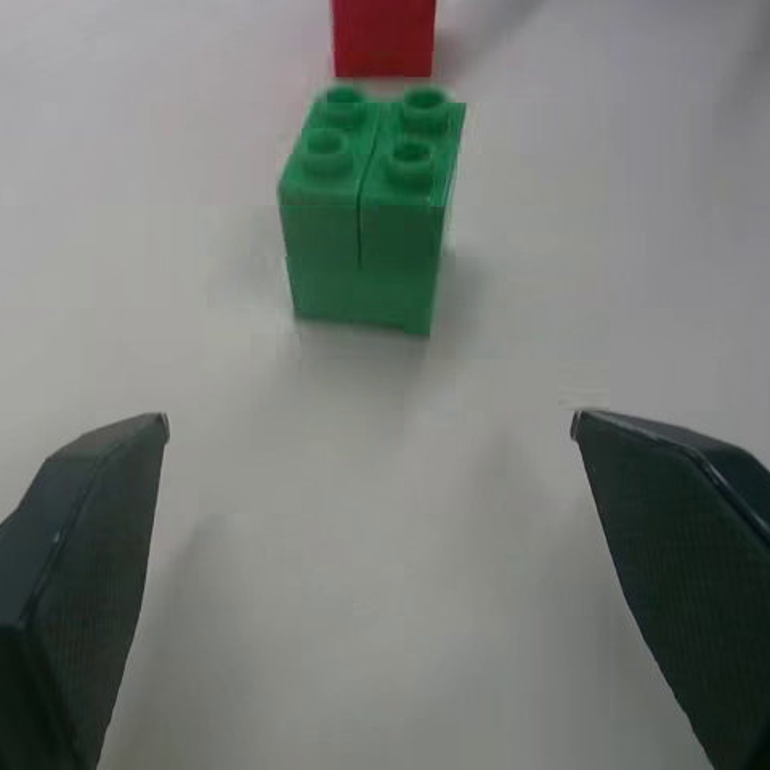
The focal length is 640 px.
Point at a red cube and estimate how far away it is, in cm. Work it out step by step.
Pixel: (382, 36)
Edges: (332, 40), (433, 40)
Size in the image = 433 - 332 = 101 px
Actual size ≈ 3.0 cm
Depth = focal length * actual size / size in the image = 640 * 3.0 / 101 = 19.0 cm
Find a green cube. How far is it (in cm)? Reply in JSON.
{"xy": [366, 207], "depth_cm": 11.6}
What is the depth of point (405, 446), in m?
0.12
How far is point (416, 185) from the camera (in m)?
0.12
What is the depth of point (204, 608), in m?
0.11
